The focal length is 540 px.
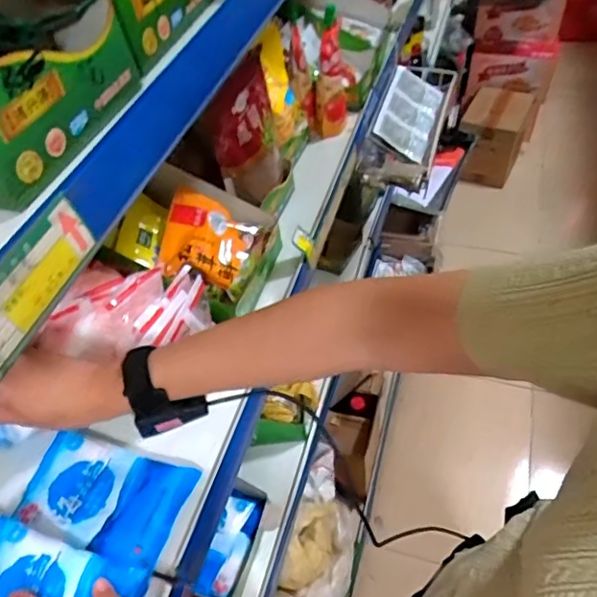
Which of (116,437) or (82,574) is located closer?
(82,574)

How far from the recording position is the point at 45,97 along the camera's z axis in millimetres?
292

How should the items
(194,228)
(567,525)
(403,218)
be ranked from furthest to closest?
(403,218) > (194,228) > (567,525)

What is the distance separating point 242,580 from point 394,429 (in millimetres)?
765

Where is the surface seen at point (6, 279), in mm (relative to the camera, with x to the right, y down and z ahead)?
(-136, -9, 253)

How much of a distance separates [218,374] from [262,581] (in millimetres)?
546

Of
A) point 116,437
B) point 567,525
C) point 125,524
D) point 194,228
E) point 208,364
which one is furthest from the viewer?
point 194,228

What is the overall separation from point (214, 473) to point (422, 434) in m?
1.083

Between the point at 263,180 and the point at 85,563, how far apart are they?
1.675 ft

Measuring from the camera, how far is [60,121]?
0.306 meters

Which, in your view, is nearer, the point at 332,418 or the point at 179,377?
the point at 179,377

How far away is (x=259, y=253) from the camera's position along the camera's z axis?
2.413 ft

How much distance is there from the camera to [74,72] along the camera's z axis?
30.5cm

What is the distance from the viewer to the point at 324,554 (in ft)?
3.782

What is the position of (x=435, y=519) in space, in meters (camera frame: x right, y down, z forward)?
(0.407, 0.658, 1.608)

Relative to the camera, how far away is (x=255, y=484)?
0.914 meters

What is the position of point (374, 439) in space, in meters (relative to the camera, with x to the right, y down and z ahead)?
(0.199, 0.366, 1.409)

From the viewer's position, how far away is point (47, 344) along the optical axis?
601mm

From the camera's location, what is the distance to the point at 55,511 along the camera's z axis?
0.549 m

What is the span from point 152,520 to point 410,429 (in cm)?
109.5

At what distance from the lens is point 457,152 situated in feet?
6.551

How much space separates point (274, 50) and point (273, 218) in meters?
0.235

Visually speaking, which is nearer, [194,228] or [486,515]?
[194,228]
